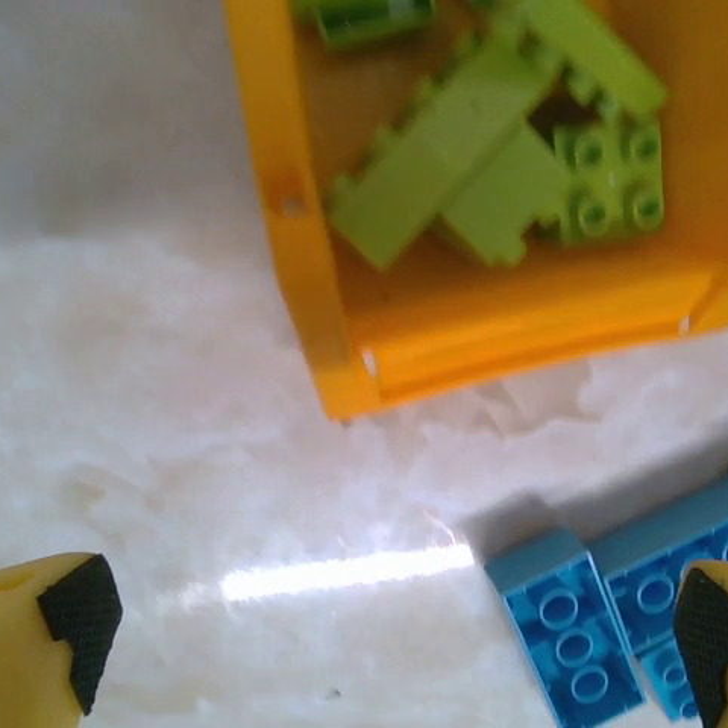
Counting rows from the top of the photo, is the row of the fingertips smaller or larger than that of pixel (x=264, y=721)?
smaller
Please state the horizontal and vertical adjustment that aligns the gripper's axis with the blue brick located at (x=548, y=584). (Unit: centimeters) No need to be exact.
right by 5, then down by 7
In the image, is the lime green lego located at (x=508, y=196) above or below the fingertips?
above
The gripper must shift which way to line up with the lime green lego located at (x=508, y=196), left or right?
right
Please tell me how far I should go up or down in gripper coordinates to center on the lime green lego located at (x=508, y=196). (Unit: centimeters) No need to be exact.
up by 4
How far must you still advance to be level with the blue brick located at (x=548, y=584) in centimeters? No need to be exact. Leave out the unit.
7
